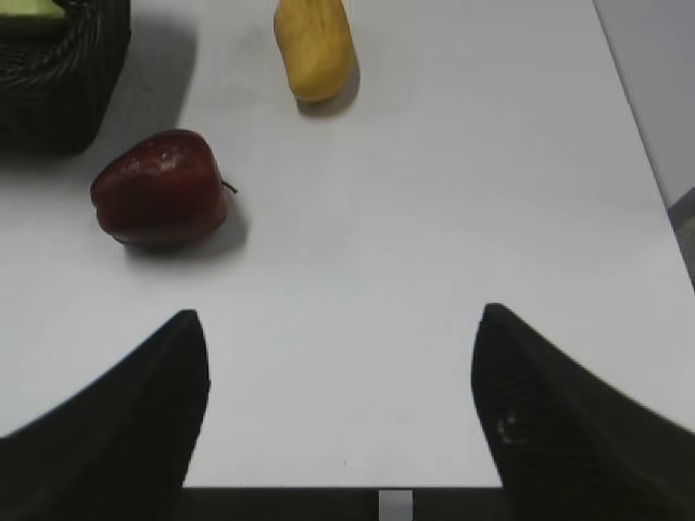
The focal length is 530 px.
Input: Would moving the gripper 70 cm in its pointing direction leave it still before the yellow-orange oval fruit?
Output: No
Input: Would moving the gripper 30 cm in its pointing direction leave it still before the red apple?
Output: No
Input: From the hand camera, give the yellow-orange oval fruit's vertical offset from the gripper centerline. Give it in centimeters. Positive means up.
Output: +4
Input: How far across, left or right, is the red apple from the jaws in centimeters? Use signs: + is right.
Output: -10
